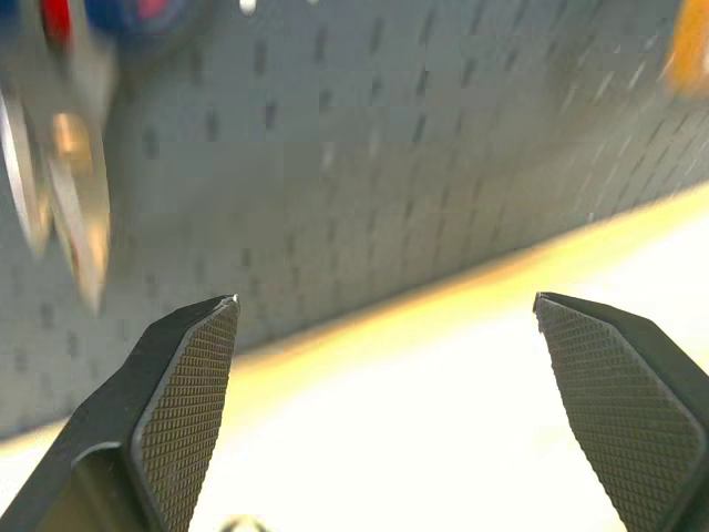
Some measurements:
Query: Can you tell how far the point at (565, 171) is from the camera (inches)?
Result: 10.5
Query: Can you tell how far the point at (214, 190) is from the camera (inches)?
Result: 7.1
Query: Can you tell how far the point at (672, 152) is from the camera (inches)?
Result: 11.9
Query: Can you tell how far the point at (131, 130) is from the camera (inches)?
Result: 5.8
